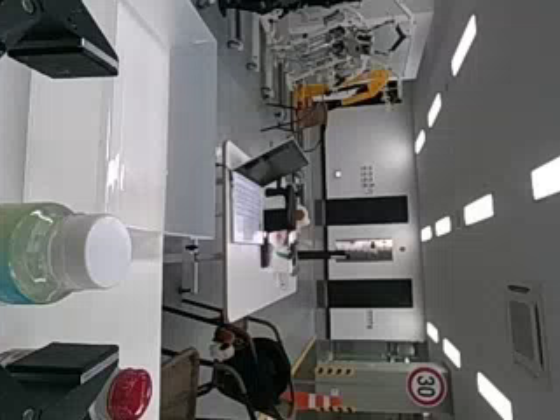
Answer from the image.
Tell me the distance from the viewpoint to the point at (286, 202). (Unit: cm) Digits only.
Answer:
161.0
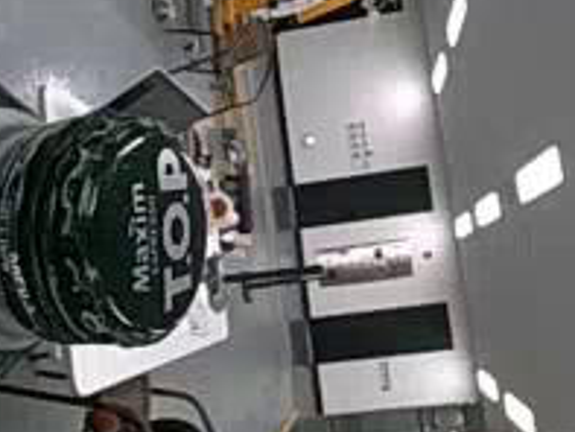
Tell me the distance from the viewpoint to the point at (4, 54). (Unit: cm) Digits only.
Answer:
246.4
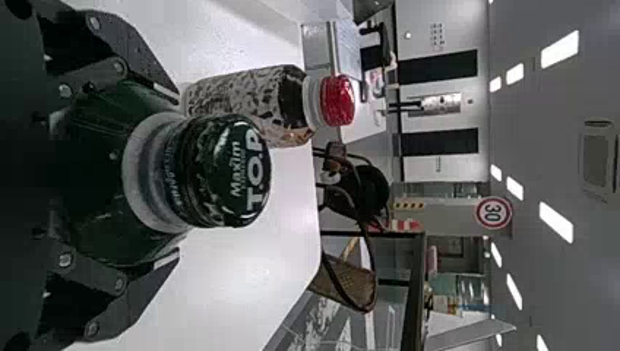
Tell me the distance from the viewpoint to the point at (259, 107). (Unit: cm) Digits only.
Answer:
22.9
